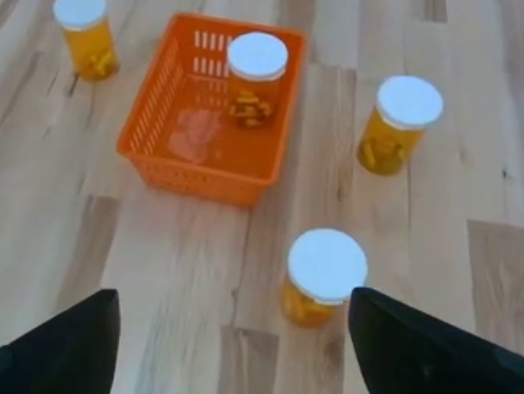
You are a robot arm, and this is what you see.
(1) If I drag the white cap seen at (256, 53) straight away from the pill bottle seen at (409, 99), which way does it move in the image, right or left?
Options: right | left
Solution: left
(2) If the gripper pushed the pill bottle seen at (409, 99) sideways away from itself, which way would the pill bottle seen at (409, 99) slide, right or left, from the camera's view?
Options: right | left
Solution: right
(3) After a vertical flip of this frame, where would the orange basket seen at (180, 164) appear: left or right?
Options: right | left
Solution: left
